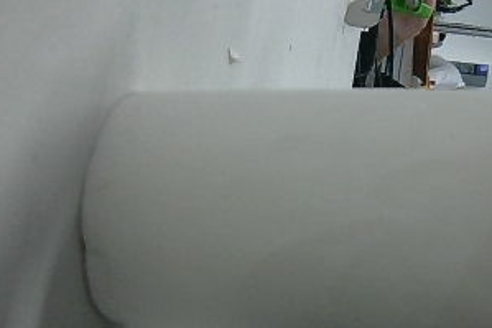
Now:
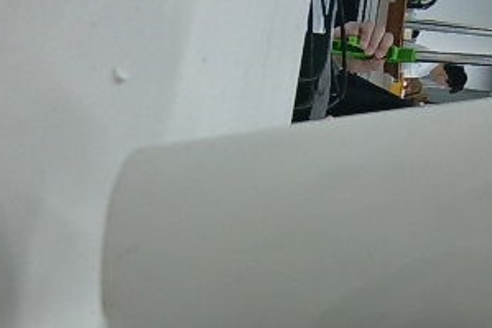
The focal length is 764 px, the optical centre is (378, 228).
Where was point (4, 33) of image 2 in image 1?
[157, 9]
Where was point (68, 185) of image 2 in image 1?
hidden
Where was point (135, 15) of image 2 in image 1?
[244, 1]
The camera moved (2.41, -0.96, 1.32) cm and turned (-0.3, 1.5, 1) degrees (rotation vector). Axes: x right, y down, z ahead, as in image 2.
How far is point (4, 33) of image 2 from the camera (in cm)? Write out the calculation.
Match in image 1: (157, 9)
Lens distortion: small
Corrected for the turn = (157, 9) rotated by (0.3, -1.5, -1) degrees = (131, 7)
Shift in x = 131 − 4 = 127 px
Pixels from centre = 131 − 378 = -247 px
Depth = (focal length × move right − pixels from centre × move ahead) ÷ shift = (764 × 2.41 − (-247) × 1.32) ÷ 127 = (1841.24 − (-326.04)) ÷ 127 = 2167.28 ÷ 127 = 17.1 cm
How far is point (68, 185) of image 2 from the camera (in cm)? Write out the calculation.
Match in image 1: hidden, so can't triangulate
Estimated depth ≈ 20.9 cm
